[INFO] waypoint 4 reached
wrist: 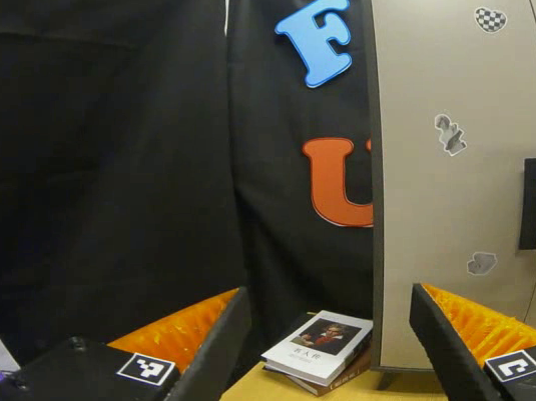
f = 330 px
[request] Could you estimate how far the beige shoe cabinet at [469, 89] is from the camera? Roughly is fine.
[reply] roughly 34 cm
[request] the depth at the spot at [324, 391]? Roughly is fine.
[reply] roughly 60 cm
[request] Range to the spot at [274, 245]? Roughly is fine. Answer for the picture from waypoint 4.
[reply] roughly 107 cm
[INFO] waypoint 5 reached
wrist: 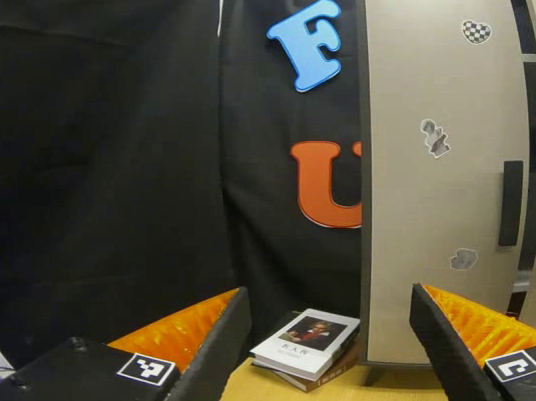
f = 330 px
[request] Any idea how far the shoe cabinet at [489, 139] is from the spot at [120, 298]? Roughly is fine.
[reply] roughly 93 cm
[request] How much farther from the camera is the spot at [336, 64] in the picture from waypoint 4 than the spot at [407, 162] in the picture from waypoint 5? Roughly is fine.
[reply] 41 cm
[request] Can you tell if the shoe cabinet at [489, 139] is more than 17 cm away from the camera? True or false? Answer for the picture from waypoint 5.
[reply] true
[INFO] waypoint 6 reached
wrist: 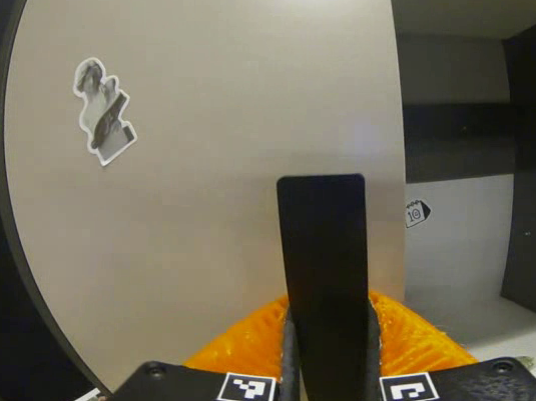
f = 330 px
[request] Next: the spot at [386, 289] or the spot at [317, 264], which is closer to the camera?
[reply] the spot at [317, 264]
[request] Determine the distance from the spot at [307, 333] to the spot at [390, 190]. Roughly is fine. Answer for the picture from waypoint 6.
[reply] roughly 9 cm
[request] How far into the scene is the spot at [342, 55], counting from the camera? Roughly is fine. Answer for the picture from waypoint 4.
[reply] roughly 83 cm
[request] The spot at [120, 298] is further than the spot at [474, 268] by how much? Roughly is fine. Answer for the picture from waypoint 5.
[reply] roughly 35 cm
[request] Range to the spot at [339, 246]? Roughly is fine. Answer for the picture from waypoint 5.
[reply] roughly 99 cm
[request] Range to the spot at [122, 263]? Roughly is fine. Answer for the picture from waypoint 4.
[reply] roughly 78 cm
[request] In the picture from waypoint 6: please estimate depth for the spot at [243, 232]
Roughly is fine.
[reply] roughly 16 cm
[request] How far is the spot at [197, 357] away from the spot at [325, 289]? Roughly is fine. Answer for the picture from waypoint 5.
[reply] roughly 101 cm
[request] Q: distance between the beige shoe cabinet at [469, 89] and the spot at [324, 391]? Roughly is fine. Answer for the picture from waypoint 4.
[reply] roughly 73 cm
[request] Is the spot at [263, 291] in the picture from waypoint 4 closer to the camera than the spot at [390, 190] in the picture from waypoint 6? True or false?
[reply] false
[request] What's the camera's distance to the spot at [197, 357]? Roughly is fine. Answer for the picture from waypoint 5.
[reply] roughly 10 cm
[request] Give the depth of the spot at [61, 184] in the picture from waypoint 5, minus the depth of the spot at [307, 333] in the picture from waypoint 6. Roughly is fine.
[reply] 54 cm
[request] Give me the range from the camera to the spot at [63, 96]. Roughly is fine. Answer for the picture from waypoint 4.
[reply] roughly 62 cm
